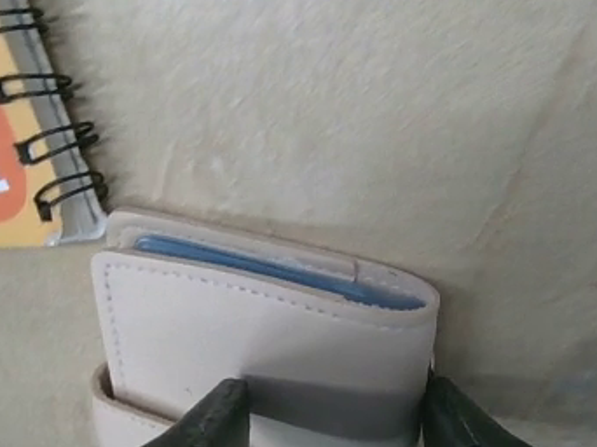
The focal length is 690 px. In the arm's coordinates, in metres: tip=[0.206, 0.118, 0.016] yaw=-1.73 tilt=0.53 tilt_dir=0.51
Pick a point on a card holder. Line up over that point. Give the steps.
Card holder: pixel (278, 348)
Spot straight below the gripper: (336, 391)
Error right in the picture ~ -0.011 m
Error up in the picture ~ 0.011 m
Picture right, in the arm's axes = (cos(yaw), sin(yaw)) = (cos(-1.73), sin(-1.73)) = (-0.159, -0.987)
Picture up, in the arm's axes = (-sin(yaw), cos(yaw)) = (0.987, -0.159)
Move = error right * picture right + error up * picture up = -0.011 * (-0.159, -0.987) + 0.011 * (0.987, -0.159) = (0.013, 0.009) m
New position = tip + move = (0.206, 0.118) + (0.013, 0.009) = (0.219, 0.127) m
Length of the move = sqrt(0.013**2 + 0.009**2) = 0.016 m
Lined up to begin with (within 0.02 m)? 0.016 < 0.02, so yes
